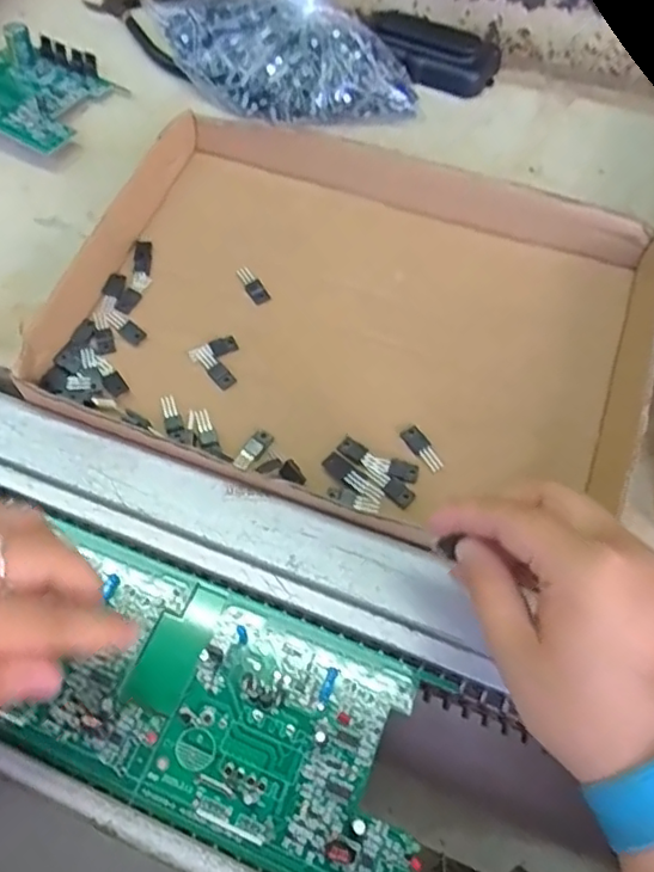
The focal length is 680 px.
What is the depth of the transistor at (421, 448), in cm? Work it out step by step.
Endpoints: (404, 427), (440, 470)
Physical span ~ 3.0 cm
Span in pixels = sqrt((440 - 404)**2 + (470 - 427)**2) = 56 px
Depth = focal length * physical span / span in pixels = 680 * 3.0 / 56 = 36.4 cm
